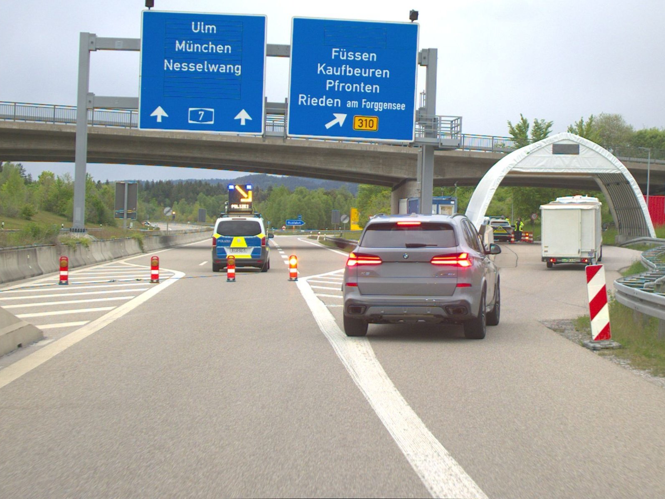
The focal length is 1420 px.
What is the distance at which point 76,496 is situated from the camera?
26.8 ft

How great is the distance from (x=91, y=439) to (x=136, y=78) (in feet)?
165

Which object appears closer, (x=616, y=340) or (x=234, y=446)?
(x=234, y=446)

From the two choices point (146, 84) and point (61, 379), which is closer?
point (61, 379)

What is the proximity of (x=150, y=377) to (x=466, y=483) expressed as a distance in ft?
22.0

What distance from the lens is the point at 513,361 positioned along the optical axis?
663 inches

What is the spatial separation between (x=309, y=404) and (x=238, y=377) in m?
2.39

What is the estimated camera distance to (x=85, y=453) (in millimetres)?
9699

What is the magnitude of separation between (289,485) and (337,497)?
43 centimetres

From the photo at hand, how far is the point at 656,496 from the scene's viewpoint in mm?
8199

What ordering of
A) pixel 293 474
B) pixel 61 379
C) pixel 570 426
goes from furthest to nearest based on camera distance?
pixel 61 379
pixel 570 426
pixel 293 474

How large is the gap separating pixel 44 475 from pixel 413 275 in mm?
10468

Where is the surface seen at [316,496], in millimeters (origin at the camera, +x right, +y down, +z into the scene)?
(-92, 1409, 8186)

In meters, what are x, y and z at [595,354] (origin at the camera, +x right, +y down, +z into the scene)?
(3.44, 1.36, 18.60)

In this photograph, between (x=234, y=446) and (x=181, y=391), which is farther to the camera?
(x=181, y=391)

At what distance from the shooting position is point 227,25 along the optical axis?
2353 inches

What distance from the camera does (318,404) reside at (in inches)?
492

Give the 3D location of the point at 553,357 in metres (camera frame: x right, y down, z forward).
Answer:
(2.73, 1.33, 17.57)

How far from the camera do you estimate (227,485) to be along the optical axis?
8.51 m

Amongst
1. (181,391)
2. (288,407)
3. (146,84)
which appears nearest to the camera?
(288,407)

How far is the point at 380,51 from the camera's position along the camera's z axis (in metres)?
60.1

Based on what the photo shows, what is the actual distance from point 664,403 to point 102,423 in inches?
201

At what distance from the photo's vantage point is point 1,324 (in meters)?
16.3
